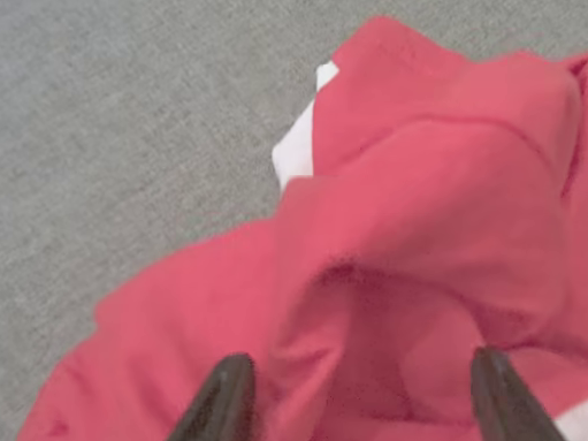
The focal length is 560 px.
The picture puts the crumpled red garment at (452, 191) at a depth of 3.4 inches.
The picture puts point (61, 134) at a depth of 7.2 inches.
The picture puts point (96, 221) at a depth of 6.7 inches.
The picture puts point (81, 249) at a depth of 6.6 inches.
